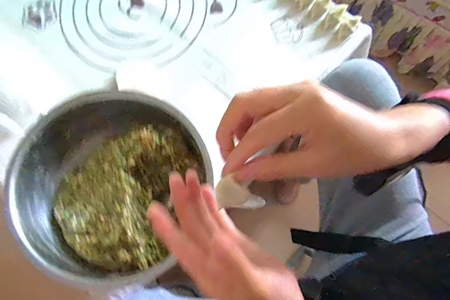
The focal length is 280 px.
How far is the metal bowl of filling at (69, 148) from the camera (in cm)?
39.9
